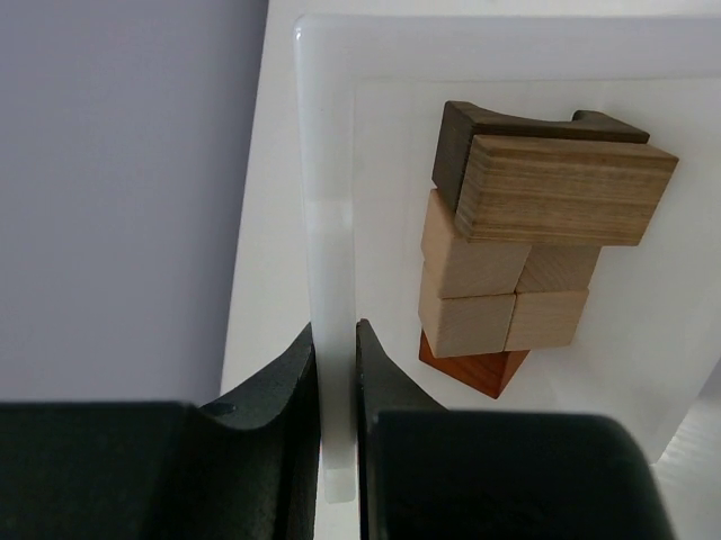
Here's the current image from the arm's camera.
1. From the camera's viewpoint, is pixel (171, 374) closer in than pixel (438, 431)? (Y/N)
N
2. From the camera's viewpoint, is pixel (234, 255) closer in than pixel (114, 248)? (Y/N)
N
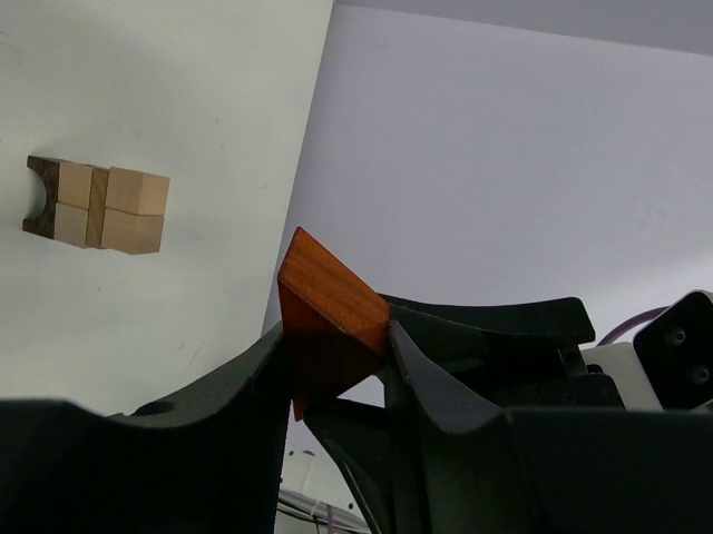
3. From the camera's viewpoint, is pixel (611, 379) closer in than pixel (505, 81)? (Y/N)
Y
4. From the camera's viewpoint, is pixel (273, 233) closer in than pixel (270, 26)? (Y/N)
N
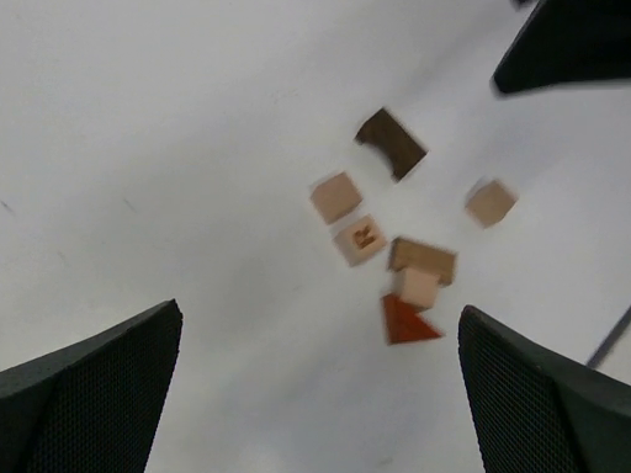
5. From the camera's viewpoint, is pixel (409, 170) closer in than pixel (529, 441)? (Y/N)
N
